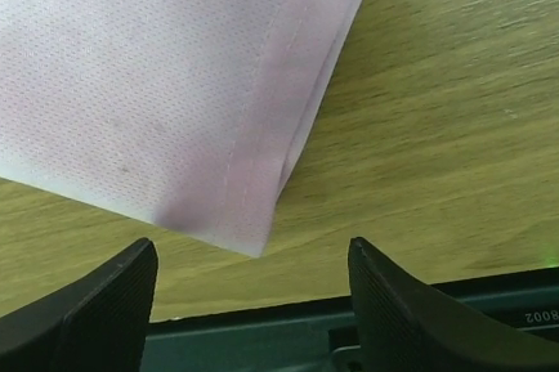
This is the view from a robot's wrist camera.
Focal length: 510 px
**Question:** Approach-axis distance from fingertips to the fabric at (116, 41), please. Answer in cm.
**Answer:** 3.2 centimetres.

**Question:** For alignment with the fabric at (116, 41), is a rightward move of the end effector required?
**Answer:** No.

